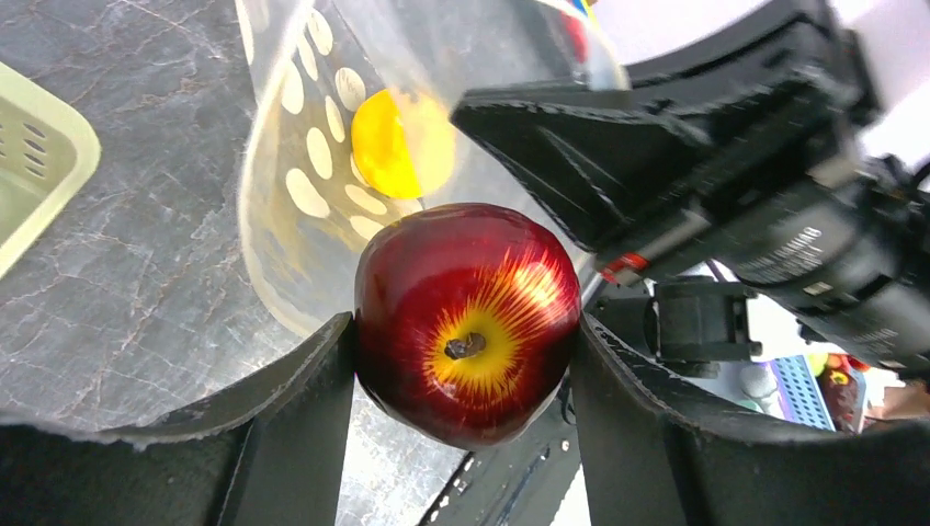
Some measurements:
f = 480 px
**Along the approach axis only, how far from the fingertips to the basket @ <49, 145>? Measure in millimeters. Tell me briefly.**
Close to 73 mm.

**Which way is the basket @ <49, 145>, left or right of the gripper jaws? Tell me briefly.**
Looks like left.

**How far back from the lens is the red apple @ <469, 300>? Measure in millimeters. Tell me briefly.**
It's about 116 mm away.

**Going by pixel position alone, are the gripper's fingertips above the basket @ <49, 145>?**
No.

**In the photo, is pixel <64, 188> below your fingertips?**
No.

